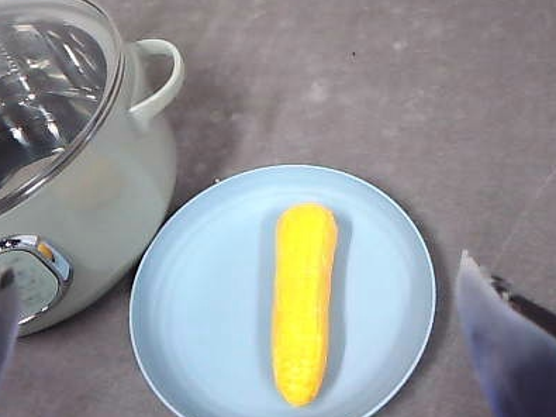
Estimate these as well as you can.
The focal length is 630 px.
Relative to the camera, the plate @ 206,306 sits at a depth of 44.4 cm.
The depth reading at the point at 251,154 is 52.6 cm.
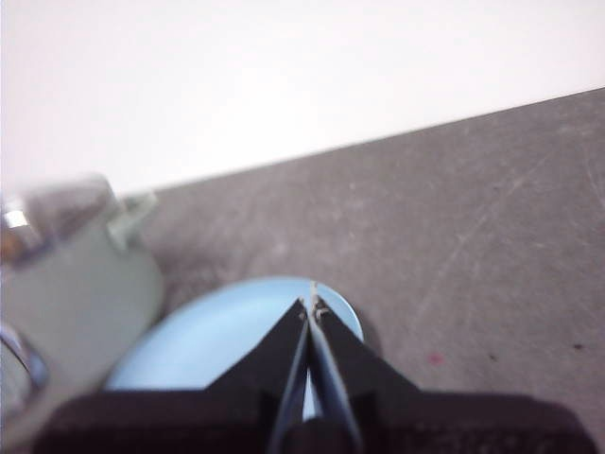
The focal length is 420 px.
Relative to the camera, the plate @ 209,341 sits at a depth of 37.7 cm.
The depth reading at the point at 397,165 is 63.3 cm.
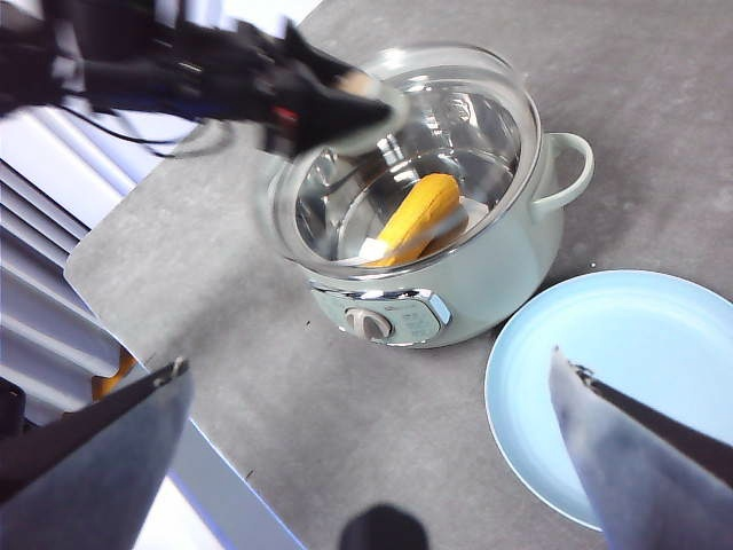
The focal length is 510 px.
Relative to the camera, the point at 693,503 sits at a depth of 8.3 cm.
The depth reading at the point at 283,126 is 35.3 cm.
